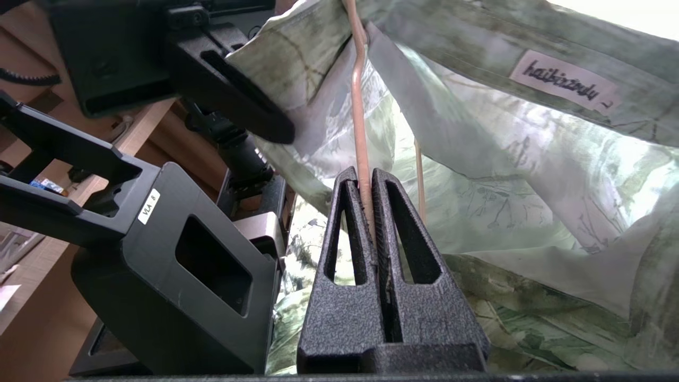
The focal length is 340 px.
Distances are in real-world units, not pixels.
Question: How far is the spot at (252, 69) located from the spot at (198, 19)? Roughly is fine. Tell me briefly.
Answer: Best guess: 2 inches.

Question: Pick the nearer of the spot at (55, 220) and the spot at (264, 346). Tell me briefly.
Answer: The closer one is the spot at (55, 220).

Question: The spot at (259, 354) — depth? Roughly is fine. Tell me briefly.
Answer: Estimated at 17 inches.

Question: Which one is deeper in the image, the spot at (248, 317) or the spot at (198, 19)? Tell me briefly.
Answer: The spot at (248, 317), by depth.

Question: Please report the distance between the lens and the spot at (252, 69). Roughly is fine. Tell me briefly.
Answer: It's about 6 inches away.

